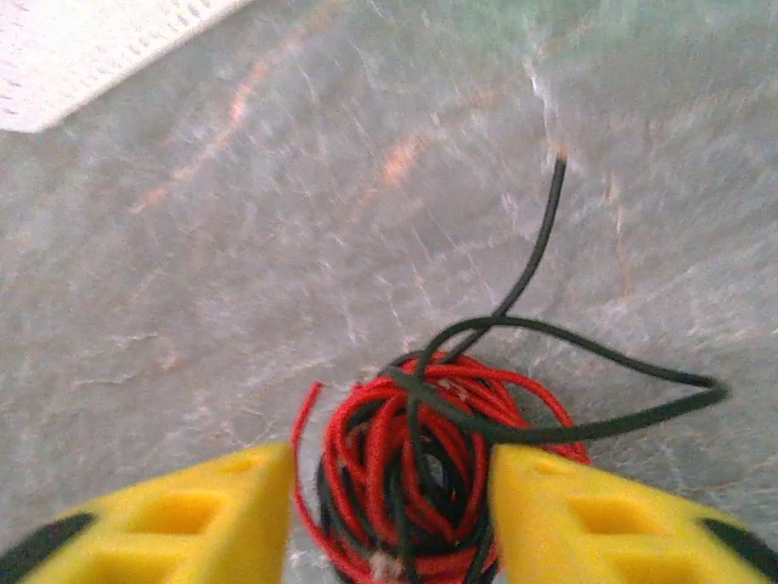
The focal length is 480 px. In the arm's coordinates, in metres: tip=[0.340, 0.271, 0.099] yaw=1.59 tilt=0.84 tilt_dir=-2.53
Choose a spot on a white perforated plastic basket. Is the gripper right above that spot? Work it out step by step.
White perforated plastic basket: at (66, 49)
Spot straight below the gripper: (485, 443)
Gap right in the image: about -0.225 m
Gap up in the image: about 0.201 m
Image right, in the arm's axes = (cos(yaw), sin(yaw)) = (cos(1.59), sin(1.59)) = (-0.019, 1.000)
Image up, in the arm's axes = (-sin(yaw), cos(yaw)) = (-1.000, -0.019)
Move = gap right * image right + gap up * image up = -0.225 * (-0.019, 1.000) + 0.201 * (-1.000, -0.019) = (-0.197, -0.229) m
Goal = tip + move = (0.340, 0.271) + (-0.197, -0.229) = (0.143, 0.042) m
Distance to move = sqrt((-0.197)^2 + (-0.229)^2) = 0.302 m
Lined up (within 0.02 m)? 0.302 >= 0.02, so no
